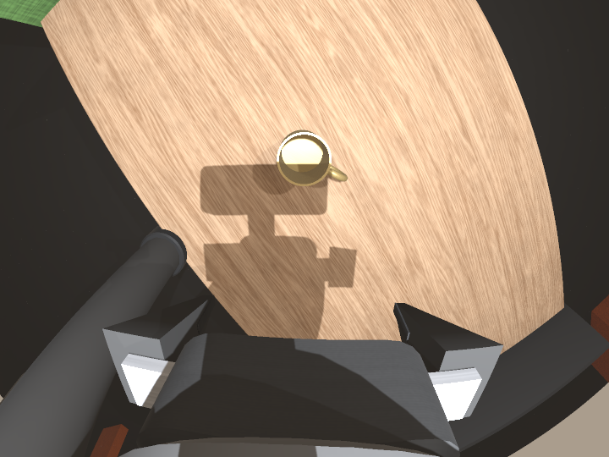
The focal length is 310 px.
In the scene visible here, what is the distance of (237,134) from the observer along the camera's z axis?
18.78 inches

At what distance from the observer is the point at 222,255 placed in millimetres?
546

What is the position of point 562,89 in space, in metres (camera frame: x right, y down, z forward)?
(1.536, -0.830, 1.295)

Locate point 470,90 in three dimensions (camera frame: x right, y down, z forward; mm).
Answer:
(290, -241, 458)

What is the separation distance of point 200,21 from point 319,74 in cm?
21.4

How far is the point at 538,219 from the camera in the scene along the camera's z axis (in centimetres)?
54.6

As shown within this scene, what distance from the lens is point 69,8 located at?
0.368m

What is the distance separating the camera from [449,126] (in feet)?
1.577

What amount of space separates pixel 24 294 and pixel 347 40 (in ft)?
8.443

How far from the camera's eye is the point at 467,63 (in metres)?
0.442

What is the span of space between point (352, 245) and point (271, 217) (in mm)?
148

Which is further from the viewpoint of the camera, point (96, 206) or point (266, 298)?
point (96, 206)

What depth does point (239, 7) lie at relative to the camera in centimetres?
40.5

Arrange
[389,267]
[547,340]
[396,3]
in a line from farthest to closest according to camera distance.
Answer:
1. [547,340]
2. [389,267]
3. [396,3]

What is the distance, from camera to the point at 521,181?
0.517 m

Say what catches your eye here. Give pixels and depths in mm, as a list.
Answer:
- mug (306, 159): 491 mm

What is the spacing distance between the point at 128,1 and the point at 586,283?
304.6cm

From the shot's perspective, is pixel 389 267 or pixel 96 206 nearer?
pixel 389 267
